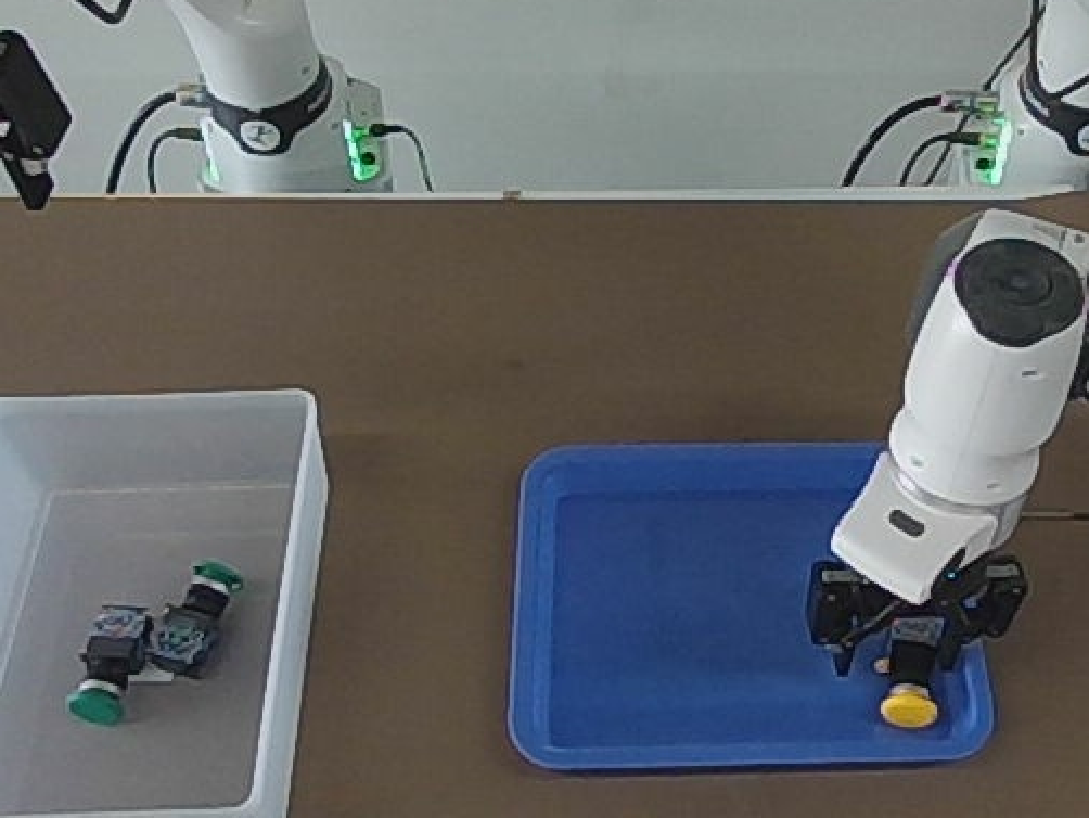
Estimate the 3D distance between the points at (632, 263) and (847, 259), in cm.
19.4
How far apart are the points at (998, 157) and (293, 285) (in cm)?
72.3
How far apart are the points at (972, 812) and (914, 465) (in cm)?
28.4
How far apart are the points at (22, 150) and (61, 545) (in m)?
0.424
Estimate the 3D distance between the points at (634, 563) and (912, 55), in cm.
116.7
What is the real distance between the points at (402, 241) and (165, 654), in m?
0.442
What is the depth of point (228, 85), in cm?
125.2
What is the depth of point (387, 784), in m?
0.905
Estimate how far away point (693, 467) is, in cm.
104.5
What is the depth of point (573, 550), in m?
1.015
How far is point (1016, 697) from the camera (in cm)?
94.9
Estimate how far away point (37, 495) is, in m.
1.029
